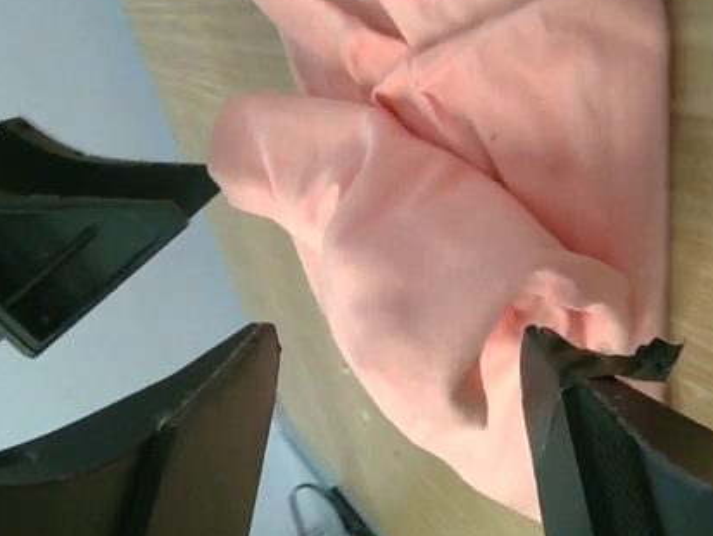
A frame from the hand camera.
Distance of the spot at pixel [223, 280] from the lens? Answer in millimeters.
=> 904
What's the camera depth reading for the spot at pixel [708, 197]? Answer in millimeters.
=> 163
Judging from the image, how far is the spot at pixel [223, 280] from the spot at pixel [11, 123]? Answer in millimeters.
=> 552
the spot at pixel [52, 305] further from lens than the spot at pixel [565, 184]
Write 1 for yes and 0 for no.
=> 1
Camera distance of the spot at pixel [11, 123]? Answer in millimeters.
=> 360
Measure how much further back the spot at pixel [92, 272] is relative to the spot at pixel [465, 45]. Answer in millimeters.
=> 91
